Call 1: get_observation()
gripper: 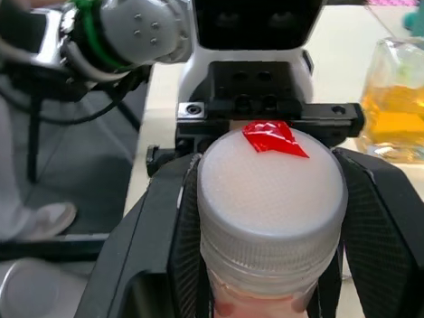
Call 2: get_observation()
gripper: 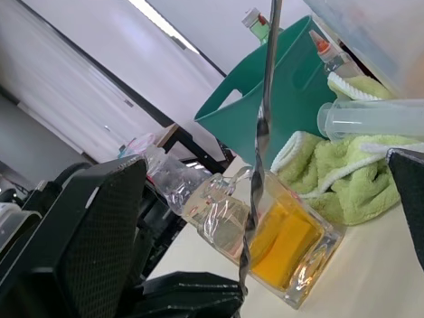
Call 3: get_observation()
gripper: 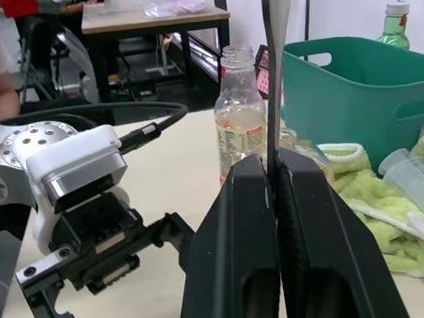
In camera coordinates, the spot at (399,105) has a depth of 41.3 centimeters.
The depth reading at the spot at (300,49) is 59.1 centimeters.
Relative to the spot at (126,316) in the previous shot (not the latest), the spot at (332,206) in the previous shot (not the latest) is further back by 20.6 centimeters.
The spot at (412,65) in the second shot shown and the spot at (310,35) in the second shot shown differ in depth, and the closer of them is the spot at (412,65) in the second shot shown.
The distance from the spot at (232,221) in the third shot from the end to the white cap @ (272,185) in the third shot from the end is 1.3 centimeters.
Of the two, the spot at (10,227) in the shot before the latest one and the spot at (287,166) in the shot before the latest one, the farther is the spot at (287,166) in the shot before the latest one.
